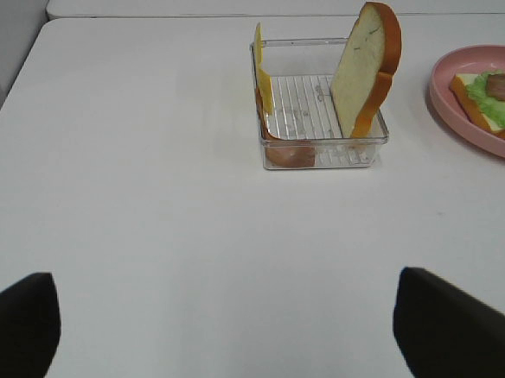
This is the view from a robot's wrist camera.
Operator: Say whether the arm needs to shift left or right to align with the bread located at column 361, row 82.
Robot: Right.
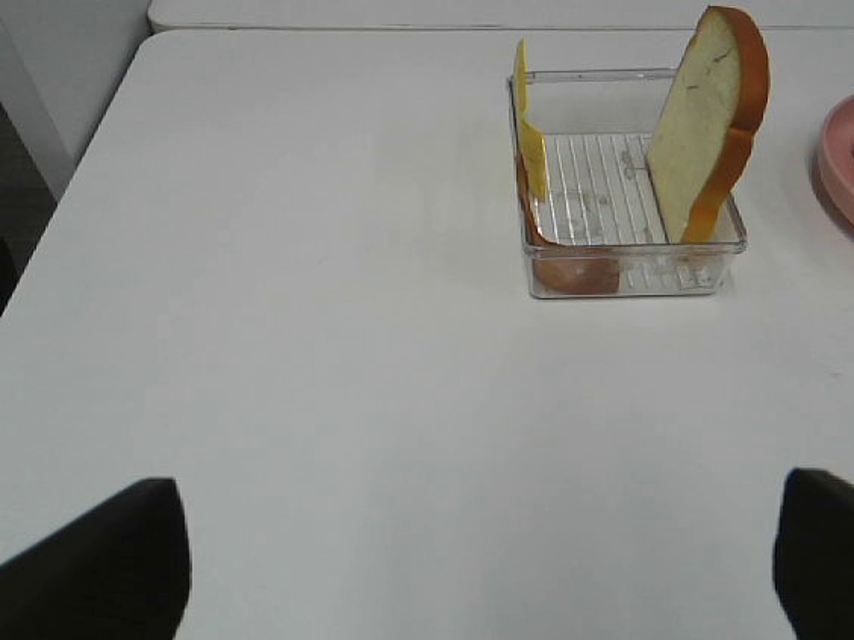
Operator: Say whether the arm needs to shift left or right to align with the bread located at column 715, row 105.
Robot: Right.
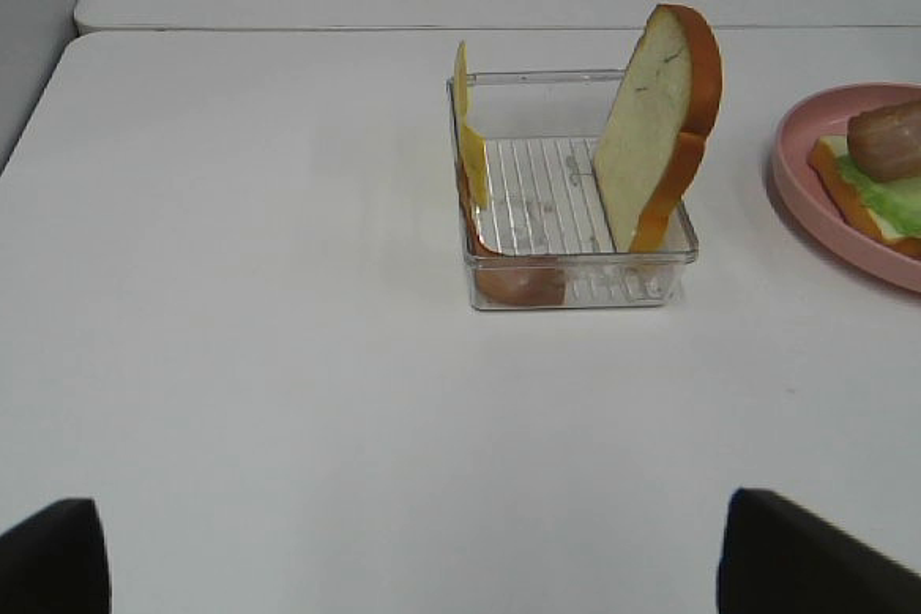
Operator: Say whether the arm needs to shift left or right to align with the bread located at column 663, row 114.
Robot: Right.
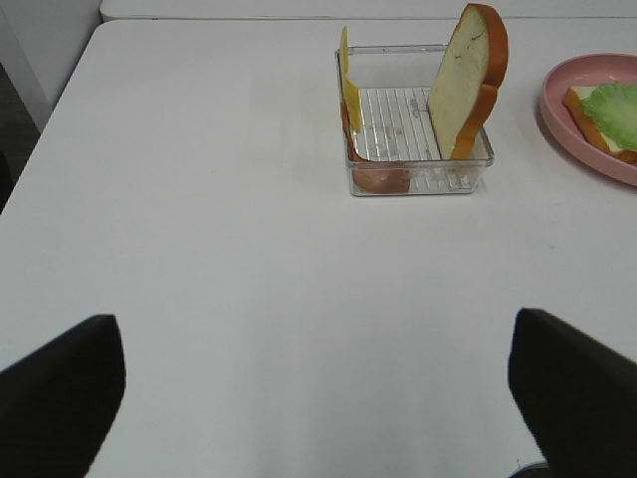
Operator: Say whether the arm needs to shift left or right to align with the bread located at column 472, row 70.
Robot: Right.
